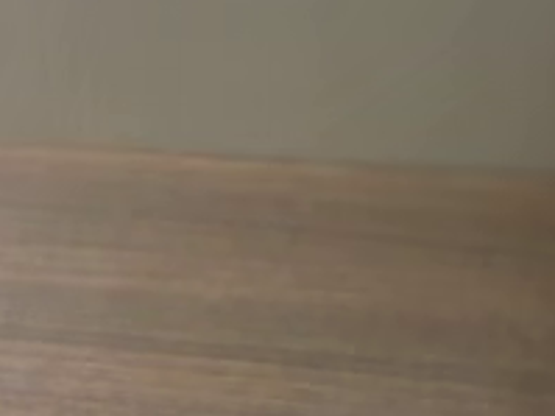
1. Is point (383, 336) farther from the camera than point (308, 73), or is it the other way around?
Point (308, 73).
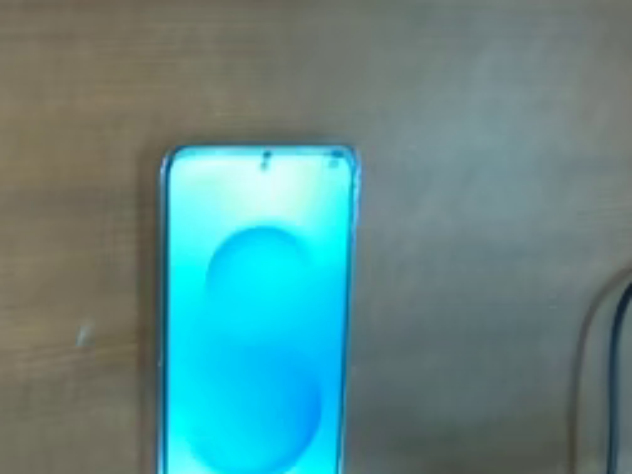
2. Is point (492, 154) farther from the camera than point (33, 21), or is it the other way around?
Point (492, 154).
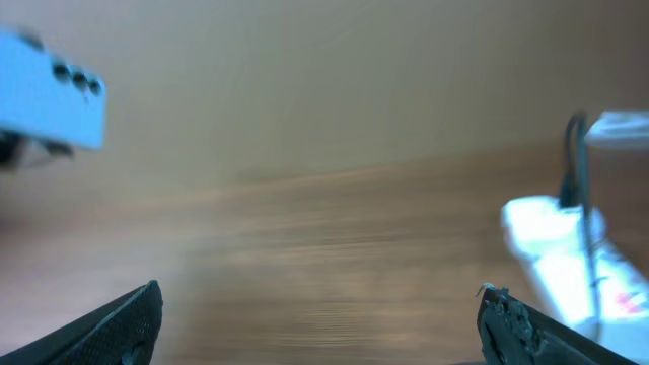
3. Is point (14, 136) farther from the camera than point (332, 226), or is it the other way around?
Point (332, 226).
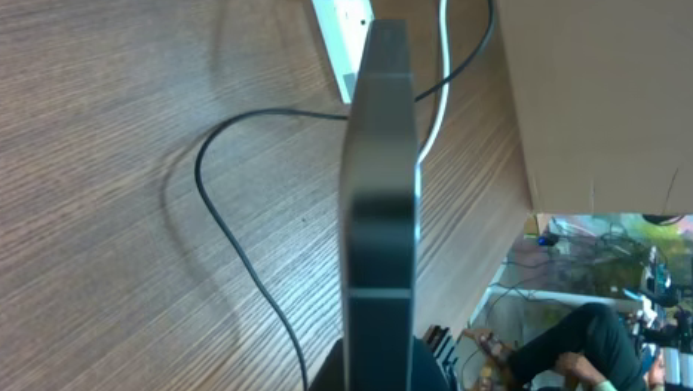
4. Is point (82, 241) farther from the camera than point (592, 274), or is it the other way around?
Point (592, 274).
